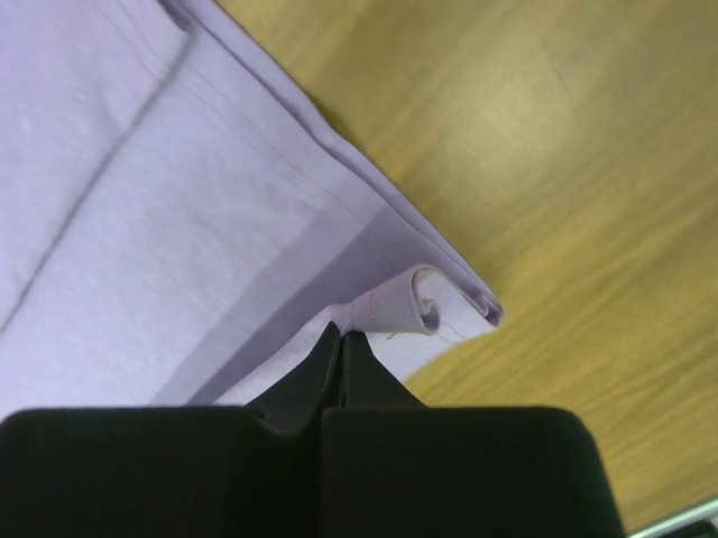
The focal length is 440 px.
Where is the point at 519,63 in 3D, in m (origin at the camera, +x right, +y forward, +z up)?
(0.056, 0.154, 0.073)

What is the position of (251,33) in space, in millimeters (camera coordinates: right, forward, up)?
(-38, 150, 82)

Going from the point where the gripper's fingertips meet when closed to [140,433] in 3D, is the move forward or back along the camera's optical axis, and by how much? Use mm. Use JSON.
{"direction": "back", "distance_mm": 116}

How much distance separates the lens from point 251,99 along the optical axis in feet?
0.527

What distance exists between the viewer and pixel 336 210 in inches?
7.19

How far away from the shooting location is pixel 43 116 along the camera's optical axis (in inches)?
6.44

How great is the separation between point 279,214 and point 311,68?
2.29 inches

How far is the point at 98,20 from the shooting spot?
0.147 metres

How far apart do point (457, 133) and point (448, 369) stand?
0.393 ft

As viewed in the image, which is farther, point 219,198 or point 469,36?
point 219,198

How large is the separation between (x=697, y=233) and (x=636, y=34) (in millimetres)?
91

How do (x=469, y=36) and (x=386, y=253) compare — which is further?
(x=386, y=253)

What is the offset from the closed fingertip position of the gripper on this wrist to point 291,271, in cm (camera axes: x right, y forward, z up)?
(-2.6, 4.9, 1.9)

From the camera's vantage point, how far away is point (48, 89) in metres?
0.159

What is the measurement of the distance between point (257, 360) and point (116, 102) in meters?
0.130

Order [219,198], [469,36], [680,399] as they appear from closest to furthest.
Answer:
[469,36], [219,198], [680,399]

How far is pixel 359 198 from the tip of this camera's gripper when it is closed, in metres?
0.058

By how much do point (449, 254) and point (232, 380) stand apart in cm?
13.0

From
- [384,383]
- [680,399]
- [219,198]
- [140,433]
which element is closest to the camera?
[140,433]

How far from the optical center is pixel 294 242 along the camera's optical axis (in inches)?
7.50

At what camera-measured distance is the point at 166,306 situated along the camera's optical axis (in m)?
0.208

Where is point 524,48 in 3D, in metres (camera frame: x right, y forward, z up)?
(0.056, 0.152, 0.078)

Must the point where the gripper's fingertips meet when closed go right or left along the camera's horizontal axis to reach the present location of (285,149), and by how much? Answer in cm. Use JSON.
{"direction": "left", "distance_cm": 2.4}

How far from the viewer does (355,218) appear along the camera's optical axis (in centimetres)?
18.4

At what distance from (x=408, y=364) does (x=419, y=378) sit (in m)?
0.035

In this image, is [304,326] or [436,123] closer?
[436,123]

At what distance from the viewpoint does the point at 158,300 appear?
0.677 feet
